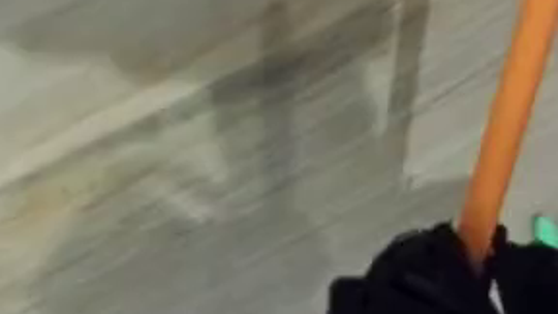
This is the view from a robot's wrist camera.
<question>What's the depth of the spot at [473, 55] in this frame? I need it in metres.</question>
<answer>About 0.278 m</answer>
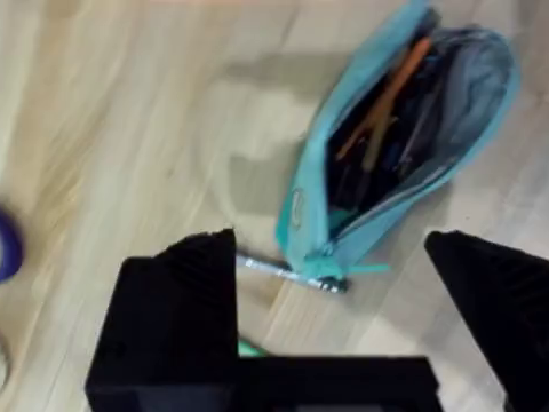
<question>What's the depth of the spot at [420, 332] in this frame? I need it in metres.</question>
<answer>About 0.402 m</answer>
